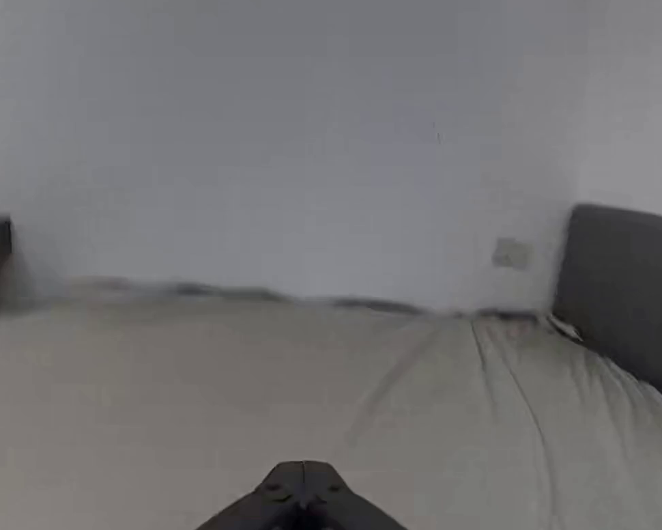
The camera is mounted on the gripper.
front-most of the spot at [607, 218], the spot at [240, 472]: The spot at [240, 472]
the spot at [467, 174] distance from the spot at [121, 157]: 125.5 cm
camera-to-spot at [121, 157] distance: 122.6 cm
the spot at [5, 203] rearward offset from the spot at [631, 324]: 17.5 cm
the spot at [467, 174] observed depth: 136.4 cm
Distance (the spot at [607, 218], the spot at [5, 203]): 230.5 cm
camera range to the spot at [484, 342]: 118.5 cm
